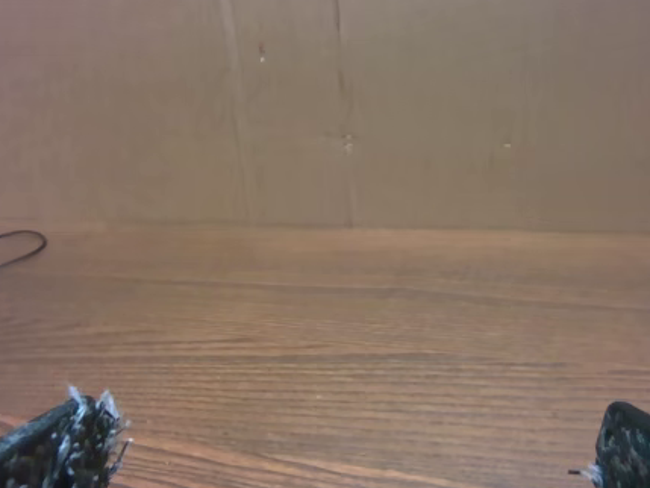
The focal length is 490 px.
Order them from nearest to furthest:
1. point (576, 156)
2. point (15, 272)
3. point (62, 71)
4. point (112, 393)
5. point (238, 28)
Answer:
point (112, 393) → point (576, 156) → point (238, 28) → point (15, 272) → point (62, 71)

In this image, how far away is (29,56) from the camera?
694mm

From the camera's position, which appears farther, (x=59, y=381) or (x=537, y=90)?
(x=537, y=90)

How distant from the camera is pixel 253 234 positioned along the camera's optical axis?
66.8 cm

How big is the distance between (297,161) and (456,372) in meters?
0.366

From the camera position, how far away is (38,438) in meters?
0.079

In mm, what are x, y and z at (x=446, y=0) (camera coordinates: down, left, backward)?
(-261, -130, -517)

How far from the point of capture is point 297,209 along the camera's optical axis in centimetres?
67.5

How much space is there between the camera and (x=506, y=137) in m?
0.557

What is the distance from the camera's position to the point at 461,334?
16.57 inches

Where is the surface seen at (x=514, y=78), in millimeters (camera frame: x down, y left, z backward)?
(-184, -210, -530)

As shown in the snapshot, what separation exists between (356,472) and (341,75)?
1.446 feet

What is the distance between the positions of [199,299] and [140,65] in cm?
33.3

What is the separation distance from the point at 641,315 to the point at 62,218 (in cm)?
79.8

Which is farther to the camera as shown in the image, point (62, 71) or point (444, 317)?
point (62, 71)

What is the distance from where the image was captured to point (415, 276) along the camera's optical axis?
0.519m

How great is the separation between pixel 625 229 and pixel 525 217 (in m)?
0.117

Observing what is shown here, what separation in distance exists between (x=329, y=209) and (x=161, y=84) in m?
0.272

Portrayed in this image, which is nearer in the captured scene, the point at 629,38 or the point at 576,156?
the point at 629,38

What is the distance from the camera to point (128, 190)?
2.429 ft

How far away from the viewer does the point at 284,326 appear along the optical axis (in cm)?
46.1

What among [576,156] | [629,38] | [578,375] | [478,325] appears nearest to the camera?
[578,375]

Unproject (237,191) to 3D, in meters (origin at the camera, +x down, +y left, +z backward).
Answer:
(-0.072, 0.119, -0.690)
